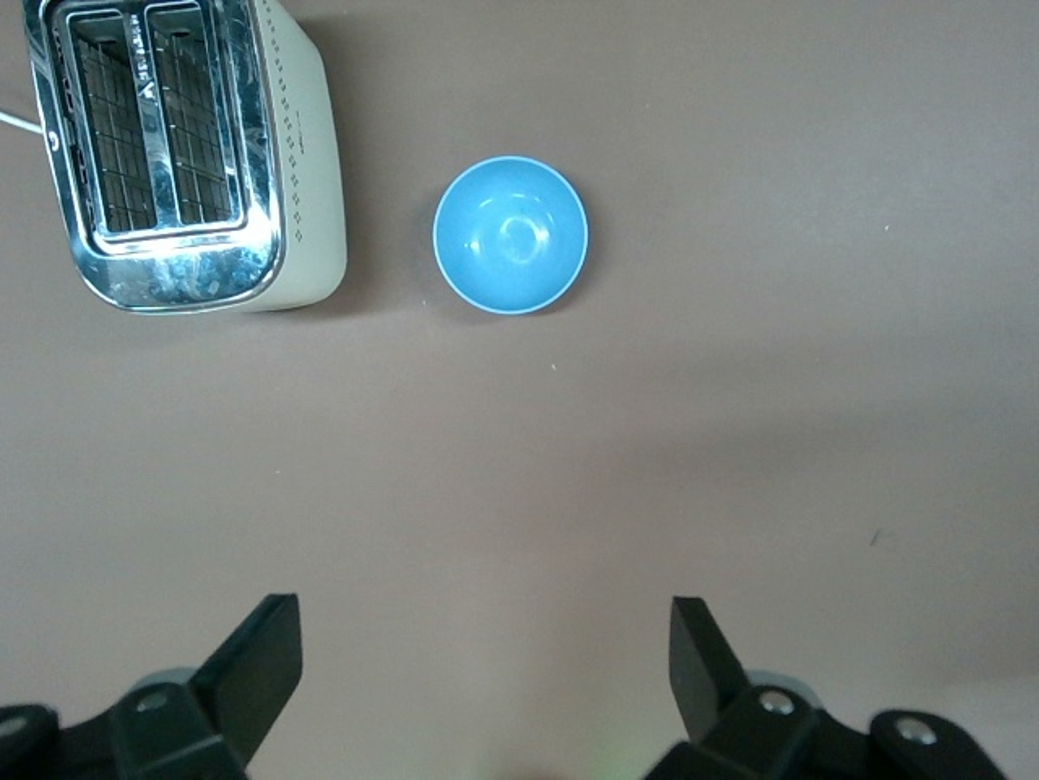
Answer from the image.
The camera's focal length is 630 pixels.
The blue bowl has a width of 0.135 m.
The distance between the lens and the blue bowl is 0.578 m.
